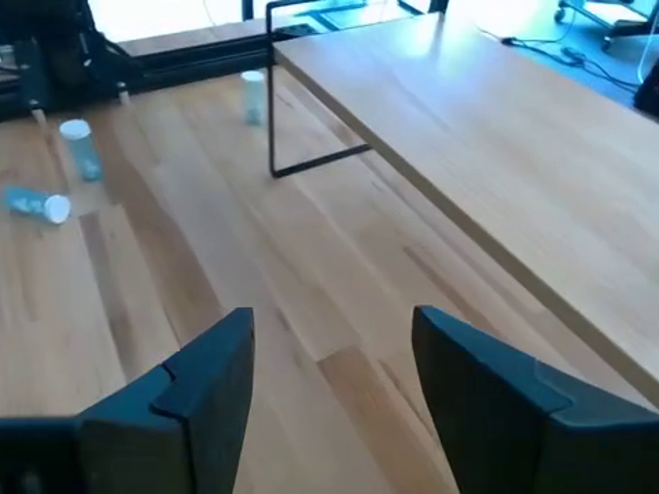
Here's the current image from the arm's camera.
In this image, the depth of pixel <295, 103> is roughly 0.609 meters.
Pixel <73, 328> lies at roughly 0.341 meters from the camera.
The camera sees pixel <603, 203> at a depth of 0.268 meters.
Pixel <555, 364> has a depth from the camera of 0.363 meters.
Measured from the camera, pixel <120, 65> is 0.588 meters away.
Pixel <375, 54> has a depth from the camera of 0.392 meters.
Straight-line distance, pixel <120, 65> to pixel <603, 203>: 0.592 meters.
